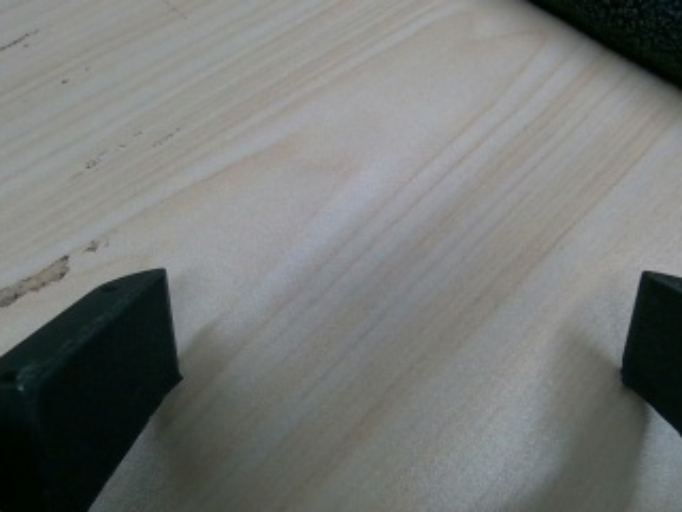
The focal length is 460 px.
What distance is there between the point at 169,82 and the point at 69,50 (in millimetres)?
37

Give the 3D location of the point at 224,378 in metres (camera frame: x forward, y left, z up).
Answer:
(0.098, 0.024, -0.026)

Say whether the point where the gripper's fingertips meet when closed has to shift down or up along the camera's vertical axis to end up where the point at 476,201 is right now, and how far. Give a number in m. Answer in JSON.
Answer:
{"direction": "up", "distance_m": 0.021}

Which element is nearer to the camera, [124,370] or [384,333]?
[124,370]

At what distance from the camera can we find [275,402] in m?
0.10

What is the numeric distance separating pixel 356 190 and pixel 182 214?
0.04 m

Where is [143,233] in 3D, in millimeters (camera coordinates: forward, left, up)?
(115, 48, 5)

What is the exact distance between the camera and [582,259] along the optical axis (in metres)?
0.11

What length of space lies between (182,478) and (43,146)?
96mm

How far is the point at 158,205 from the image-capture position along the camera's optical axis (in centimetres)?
11.8

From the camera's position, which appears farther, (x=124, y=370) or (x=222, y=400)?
(x=222, y=400)

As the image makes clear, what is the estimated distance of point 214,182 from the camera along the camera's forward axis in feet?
0.40

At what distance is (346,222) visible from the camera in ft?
0.38

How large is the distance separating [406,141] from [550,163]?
3.9 cm

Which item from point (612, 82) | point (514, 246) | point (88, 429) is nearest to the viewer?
point (88, 429)

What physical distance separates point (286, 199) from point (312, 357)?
0.135ft

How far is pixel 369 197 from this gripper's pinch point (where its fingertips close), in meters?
0.02

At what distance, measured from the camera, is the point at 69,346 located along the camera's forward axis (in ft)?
0.21

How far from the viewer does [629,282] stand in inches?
4.12

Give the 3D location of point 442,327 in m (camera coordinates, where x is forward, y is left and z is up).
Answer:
(0.102, -0.022, -0.016)

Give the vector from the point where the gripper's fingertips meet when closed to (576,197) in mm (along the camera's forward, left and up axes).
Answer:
(3, -46, 23)

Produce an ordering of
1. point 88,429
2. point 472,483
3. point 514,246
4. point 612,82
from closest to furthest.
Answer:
1. point 88,429
2. point 472,483
3. point 514,246
4. point 612,82

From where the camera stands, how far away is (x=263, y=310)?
4.12 inches

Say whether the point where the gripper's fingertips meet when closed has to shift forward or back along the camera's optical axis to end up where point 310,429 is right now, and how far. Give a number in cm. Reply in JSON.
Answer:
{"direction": "back", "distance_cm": 2.0}

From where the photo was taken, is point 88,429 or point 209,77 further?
point 209,77

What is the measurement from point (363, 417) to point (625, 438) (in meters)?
0.05

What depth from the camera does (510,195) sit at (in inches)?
4.58
